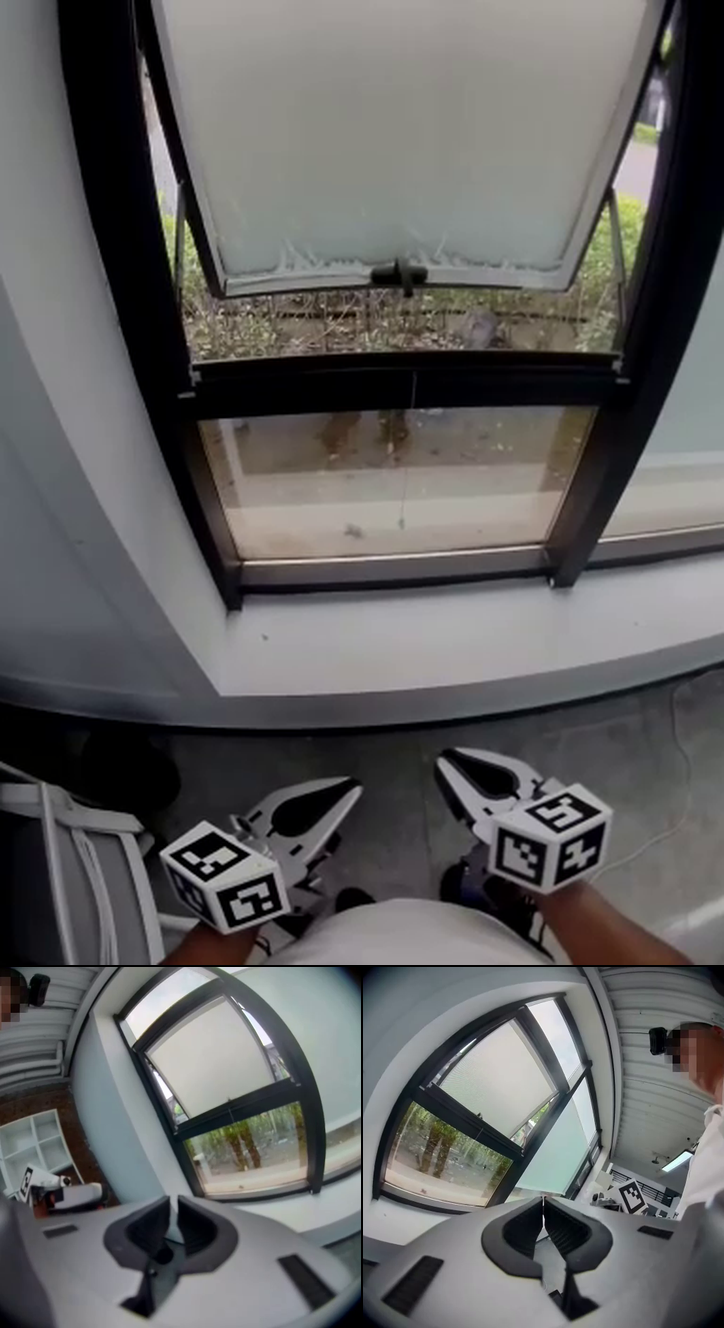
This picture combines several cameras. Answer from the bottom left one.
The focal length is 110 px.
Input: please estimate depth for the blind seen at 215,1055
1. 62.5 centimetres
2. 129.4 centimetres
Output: 1.
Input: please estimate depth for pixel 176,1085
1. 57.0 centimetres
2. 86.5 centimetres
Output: 2.
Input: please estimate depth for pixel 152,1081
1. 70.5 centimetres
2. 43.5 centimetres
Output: 1.
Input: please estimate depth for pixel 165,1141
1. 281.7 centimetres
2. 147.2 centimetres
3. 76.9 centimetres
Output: 3.
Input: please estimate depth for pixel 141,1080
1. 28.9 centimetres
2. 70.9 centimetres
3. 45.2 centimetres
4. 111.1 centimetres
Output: 2.
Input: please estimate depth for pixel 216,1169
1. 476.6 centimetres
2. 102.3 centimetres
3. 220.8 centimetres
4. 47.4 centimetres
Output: 2.
